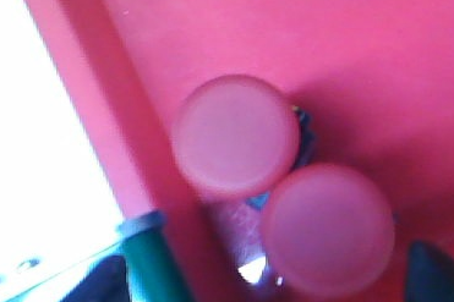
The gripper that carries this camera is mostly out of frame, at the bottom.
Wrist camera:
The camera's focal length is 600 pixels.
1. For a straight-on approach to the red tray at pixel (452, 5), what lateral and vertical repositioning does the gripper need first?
2.9 inches to the right, then 1.2 inches up
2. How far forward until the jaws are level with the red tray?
~6.2 inches
